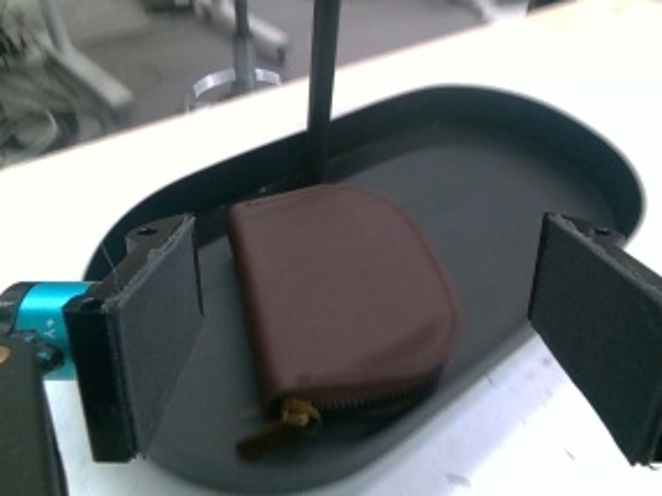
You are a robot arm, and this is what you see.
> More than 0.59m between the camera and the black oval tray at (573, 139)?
No
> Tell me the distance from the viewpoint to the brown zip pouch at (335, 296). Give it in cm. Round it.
20cm
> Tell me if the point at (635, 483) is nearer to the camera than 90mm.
No
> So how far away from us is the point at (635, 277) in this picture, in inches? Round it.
3in
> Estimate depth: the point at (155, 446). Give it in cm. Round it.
17cm
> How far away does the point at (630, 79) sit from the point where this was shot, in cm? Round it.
41cm
